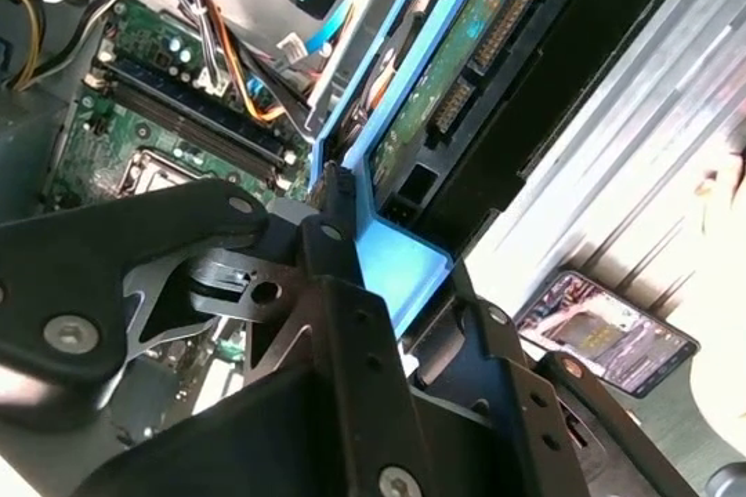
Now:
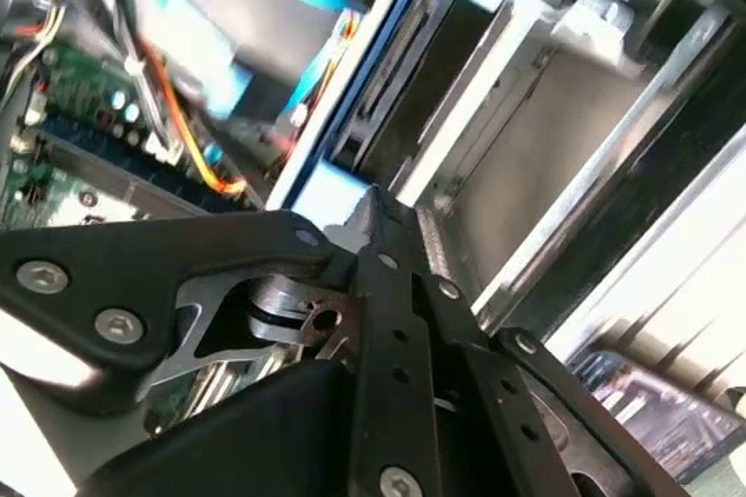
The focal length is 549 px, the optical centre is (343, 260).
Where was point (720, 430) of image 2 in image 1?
[670, 346]
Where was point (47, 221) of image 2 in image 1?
[107, 150]
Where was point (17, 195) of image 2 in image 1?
[85, 126]
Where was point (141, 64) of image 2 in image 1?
[203, 10]
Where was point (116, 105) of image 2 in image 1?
[173, 49]
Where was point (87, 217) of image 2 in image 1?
[140, 147]
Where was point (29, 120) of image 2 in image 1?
[103, 59]
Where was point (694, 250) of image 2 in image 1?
[645, 184]
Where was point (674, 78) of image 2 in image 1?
hidden
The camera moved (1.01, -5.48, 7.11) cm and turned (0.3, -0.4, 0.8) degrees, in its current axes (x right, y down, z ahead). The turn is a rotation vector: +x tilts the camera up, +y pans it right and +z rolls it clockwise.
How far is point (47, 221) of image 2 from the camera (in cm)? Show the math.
In image 1: (107, 150)
Lens distortion: small
With the camera's turn undone = (107, 150) rotated by (-0.3, 0.4, -0.8) degrees = (110, 157)
Parallax in y = 157 - 221 = -64 px
Pixels from centre = 157 - 260 = -103 px
Depth = (focal length * move down - pixels from centre * move ahead) / parallax = (549 * (-5.48) - (-103) * 7.11) / (-64) = (-3008.52 - (-732.33)) / (-64) = -2276.19 / (-64) = 35.6 cm
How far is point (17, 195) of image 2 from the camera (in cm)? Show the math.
In image 1: (85, 126)
Lens distortion: small
With the camera's turn undone = (85, 126) rotated by (-0.3, 0.4, -0.8) degrees = (88, 133)
Parallax in x = 88 - 17 = 71 px
Pixels from centre = 88 - 343 = -255 px
Depth = (focal length * move right - pixels from centre * move ahead) / parallax = (549 * 1.01 - (-255) * 7.11) / 71 = (554.49 - (-1813.05)) / 71 = 2367.54 / 71 = 33.3 cm
